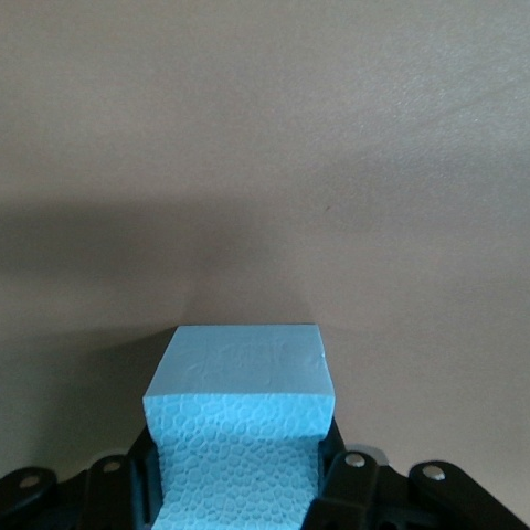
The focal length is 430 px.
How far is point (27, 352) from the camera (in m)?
0.182
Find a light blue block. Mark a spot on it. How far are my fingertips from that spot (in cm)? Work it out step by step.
Where the fingertips would meet: pixel (244, 422), depth ≈ 16.4 cm
Light blue block: pixel (241, 400), depth ≈ 12.0 cm
Ahead = object depth − fingertip depth = 12.0 − 16.4 = -4.4 cm
Right of the fingertips ≈ 0.2 cm
Down from the fingertips ≈ -2.2 cm
Straight-line distance = √(ahead² + right² + down²) = √((-4.4)² + 0.2² + (-2.2)²) = 4.9 cm
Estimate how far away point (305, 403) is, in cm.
12.0
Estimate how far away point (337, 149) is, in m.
0.167
